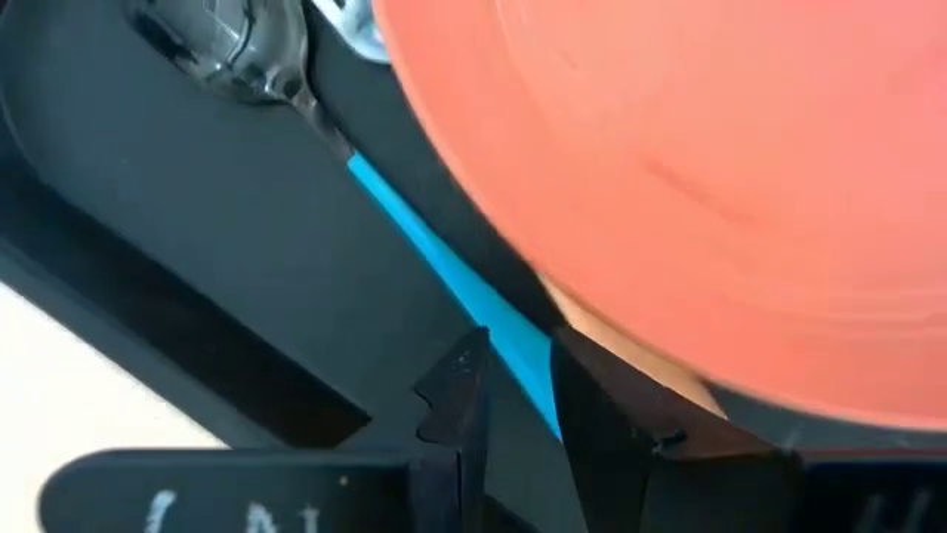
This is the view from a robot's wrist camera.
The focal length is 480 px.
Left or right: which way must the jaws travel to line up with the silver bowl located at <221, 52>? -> left
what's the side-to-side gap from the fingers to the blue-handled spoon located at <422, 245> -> left: 1.0 inches
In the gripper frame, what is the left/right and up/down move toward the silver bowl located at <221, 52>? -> left: 3.3 inches, up: 2.7 inches
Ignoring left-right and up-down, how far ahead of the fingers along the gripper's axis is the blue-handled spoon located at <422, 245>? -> roughly 1.4 inches
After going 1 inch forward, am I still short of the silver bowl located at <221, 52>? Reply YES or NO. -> YES
